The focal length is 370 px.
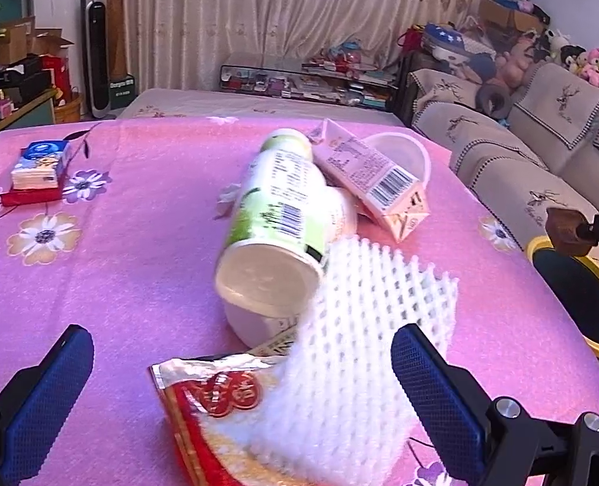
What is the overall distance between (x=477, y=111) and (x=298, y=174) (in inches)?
87.67

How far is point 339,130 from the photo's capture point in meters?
0.324

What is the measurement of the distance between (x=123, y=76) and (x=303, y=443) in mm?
3019

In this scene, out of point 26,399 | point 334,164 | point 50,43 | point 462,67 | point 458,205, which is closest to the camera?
point 26,399

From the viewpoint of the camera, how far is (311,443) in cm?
13.5

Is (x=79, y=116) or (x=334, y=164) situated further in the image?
(x=79, y=116)

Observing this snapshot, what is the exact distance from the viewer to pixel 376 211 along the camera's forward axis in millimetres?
277

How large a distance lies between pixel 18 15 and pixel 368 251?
2.805 meters

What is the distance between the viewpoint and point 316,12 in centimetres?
248.0

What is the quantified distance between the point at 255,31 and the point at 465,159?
6.491 feet

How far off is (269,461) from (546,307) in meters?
0.336

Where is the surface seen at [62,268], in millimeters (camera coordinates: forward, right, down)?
(251, -191, 23)

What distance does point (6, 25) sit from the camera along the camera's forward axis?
4.205ft

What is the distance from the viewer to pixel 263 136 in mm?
472

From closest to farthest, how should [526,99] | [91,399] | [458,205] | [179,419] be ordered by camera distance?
[179,419], [91,399], [458,205], [526,99]

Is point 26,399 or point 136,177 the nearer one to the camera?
point 26,399

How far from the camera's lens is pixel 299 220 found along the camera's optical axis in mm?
183

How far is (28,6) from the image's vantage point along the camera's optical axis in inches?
62.42

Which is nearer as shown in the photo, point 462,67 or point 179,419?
point 179,419

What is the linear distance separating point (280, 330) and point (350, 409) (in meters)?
0.074

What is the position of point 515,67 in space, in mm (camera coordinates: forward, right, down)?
(1958, 1525, -1139)

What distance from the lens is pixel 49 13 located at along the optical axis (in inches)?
64.92

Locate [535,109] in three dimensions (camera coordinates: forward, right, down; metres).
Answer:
(1.777, 1.477, -0.771)
